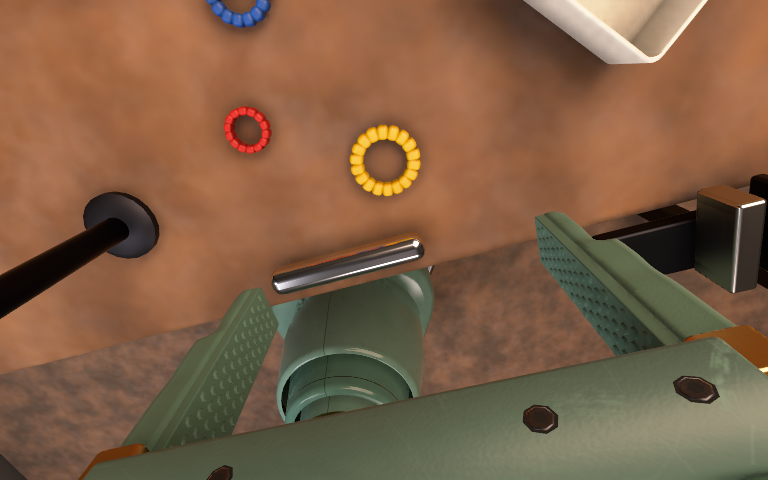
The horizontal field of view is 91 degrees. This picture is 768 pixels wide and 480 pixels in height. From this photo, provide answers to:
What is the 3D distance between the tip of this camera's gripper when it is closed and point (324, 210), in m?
0.16

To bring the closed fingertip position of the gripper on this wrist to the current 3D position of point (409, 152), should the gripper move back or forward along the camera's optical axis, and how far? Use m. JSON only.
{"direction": "forward", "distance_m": 0.119}

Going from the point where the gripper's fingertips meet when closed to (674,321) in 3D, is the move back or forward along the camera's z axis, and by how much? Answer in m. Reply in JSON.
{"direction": "back", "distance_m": 0.074}

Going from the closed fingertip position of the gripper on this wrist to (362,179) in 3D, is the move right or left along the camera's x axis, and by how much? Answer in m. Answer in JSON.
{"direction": "left", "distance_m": 0.021}

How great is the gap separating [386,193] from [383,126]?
0.159 feet

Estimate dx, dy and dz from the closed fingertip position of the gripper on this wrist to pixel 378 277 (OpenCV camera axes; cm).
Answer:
(-1.0, 1.9, 17.4)

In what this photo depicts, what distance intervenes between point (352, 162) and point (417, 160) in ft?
0.15

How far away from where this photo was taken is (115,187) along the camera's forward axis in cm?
29.4

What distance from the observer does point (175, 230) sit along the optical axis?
30.8 centimetres

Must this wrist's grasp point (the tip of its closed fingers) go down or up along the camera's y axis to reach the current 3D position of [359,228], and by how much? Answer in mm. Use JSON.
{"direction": "up", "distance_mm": 23}

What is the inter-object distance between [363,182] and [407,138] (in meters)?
0.04

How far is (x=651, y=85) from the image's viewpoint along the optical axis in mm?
260

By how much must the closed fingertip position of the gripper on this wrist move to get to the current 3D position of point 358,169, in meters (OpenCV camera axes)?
(-0.024, -0.065, 0.124)

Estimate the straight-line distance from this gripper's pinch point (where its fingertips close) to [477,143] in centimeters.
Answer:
16.4

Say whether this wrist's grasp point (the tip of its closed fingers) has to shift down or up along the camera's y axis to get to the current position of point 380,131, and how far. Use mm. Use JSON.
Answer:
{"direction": "up", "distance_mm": 90}

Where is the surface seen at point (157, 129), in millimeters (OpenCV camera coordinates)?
(-165, -81, 276)

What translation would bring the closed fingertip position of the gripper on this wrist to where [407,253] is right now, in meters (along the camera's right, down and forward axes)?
(0.013, -0.003, 0.138)

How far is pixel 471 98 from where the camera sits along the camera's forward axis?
26.5 cm

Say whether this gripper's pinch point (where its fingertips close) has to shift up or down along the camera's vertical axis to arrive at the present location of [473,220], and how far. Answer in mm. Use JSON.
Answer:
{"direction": "up", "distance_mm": 29}

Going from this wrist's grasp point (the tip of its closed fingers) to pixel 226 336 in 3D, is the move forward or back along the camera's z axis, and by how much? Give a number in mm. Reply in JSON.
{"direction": "back", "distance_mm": 26}
